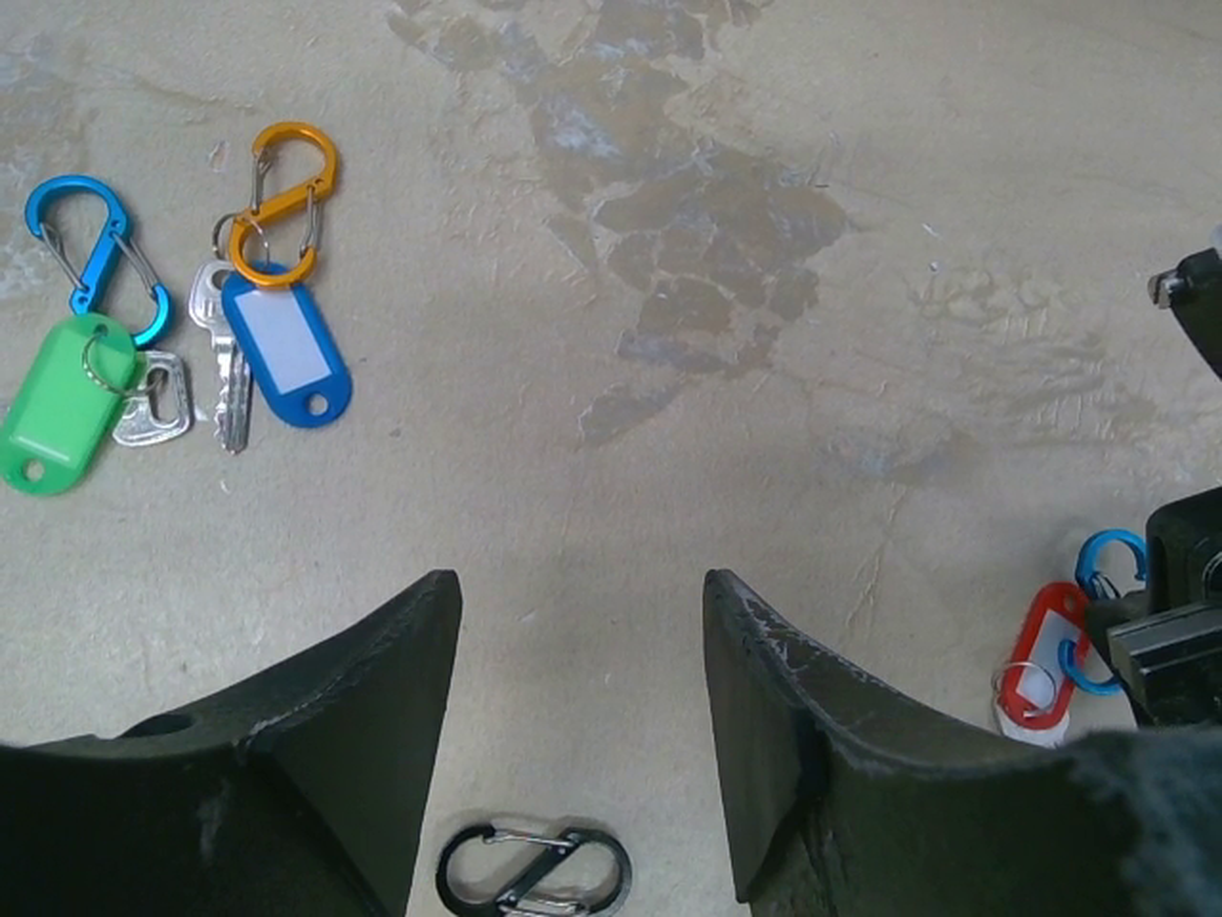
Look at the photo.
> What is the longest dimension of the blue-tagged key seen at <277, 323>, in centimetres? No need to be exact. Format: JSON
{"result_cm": 4}
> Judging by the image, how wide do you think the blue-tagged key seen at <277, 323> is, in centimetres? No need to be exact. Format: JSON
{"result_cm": 2}
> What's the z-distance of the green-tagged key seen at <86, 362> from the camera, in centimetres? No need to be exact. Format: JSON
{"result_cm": 18}
